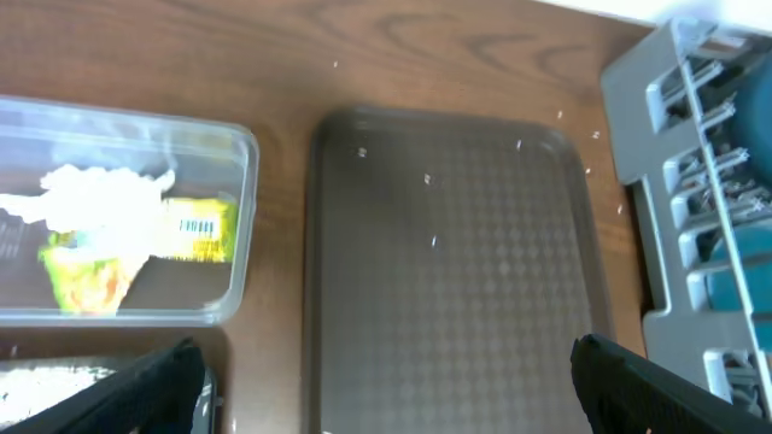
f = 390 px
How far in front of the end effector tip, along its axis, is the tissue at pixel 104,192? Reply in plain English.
The forward distance from the fingertips along the gripper's axis to the tissue at pixel 104,192 is 8.7 inches.
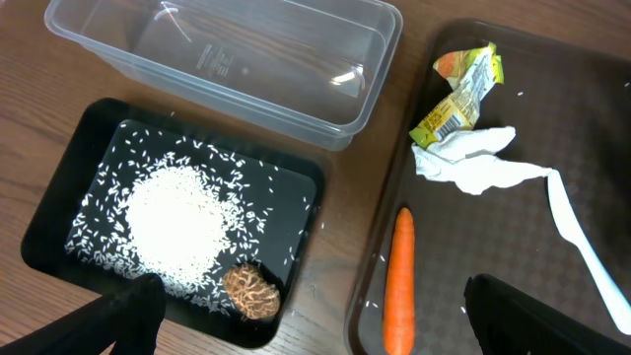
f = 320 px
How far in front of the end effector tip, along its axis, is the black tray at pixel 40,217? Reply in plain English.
The forward distance from the fingertips along the gripper's axis to the black tray at pixel 40,217 is 8.1 inches.
